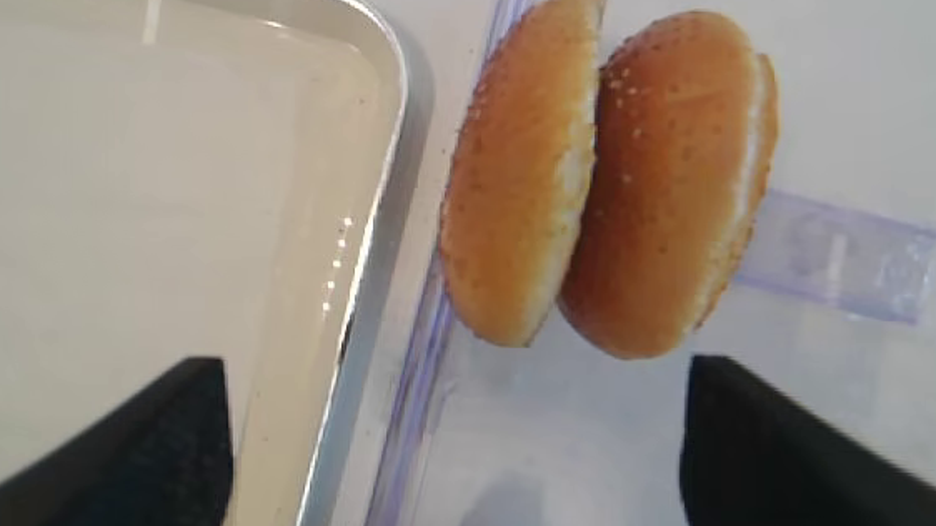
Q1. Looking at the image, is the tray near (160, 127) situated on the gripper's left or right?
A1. My answer: left.

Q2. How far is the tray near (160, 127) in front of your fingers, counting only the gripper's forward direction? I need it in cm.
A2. 16 centimetres.

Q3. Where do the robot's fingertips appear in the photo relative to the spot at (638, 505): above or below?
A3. In the photo, the robot's fingertips are above the spot at (638, 505).

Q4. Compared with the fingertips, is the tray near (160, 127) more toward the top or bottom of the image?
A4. The tray near (160, 127) is nearer the top of the image than the fingertips.

